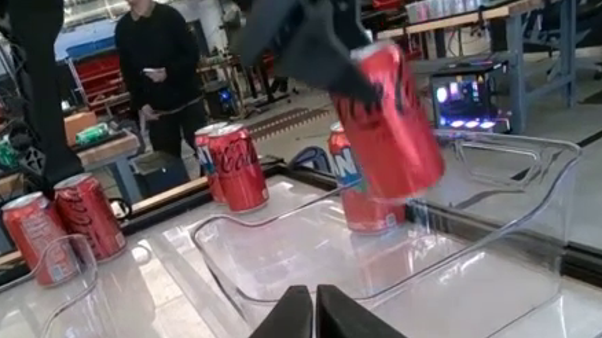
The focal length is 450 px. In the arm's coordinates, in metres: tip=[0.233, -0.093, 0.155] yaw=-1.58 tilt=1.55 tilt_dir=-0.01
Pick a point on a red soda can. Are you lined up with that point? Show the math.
Red soda can: at (397, 116)
Where the gripper would land, going straight down: below the picture
Offset right in the picture ≈ 0.089 m
Offset up in the picture ≈ 0.261 m
Picture right, in the arm's axes = (cos(yaw), sin(yaw)) = (cos(-1.58), sin(-1.58)) = (-0.009, -1.000)
Picture up, in the arm's axes = (-sin(yaw), cos(yaw)) = (1.000, -0.009)
Move = offset right · picture right + offset up · picture up = 0.089 · (-0.009, -1.000) + 0.261 · (1.000, -0.009) = (0.260, -0.091) m
New position = tip + move = (0.233, -0.093) + (0.260, -0.091) = (0.493, -0.184) m
Length of the move = √(0.260² + (-0.091)²) = 0.275 m
Lined up (within 0.02 m)? 0.275 ≥ 0.02, so no
